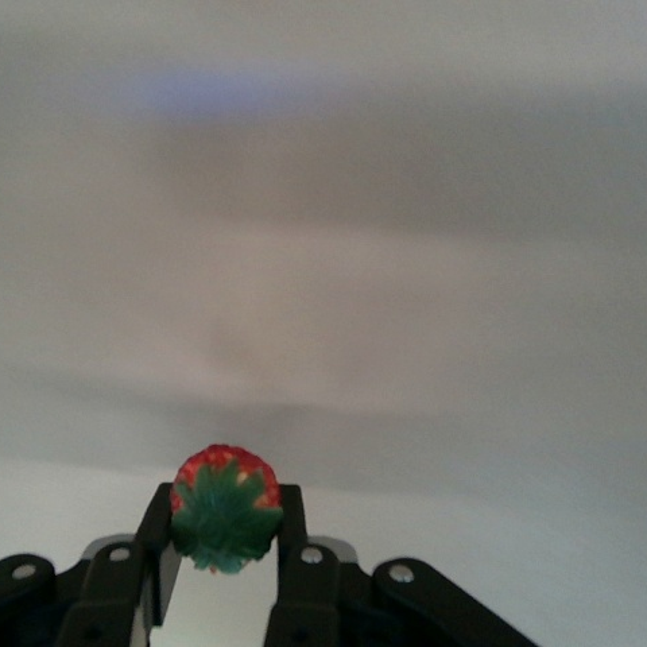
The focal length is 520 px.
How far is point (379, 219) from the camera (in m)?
0.14
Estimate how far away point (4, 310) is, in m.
0.16
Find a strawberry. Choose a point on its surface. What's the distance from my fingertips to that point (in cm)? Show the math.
Where the fingertips would meet: at (231, 515), depth ≈ 16.4 cm
Strawberry: at (225, 495), depth ≈ 13.2 cm
Ahead = object depth - fingertip depth = 13.2 - 16.4 = -3.2 cm
Right of the fingertips ≈ 0.1 cm
Down from the fingertips ≈ -1.7 cm
Straight-line distance = √(ahead² + right² + down²) = √((-3.2)² + 0.1² + (-1.7)²) = 3.6 cm
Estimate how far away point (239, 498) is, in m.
0.13
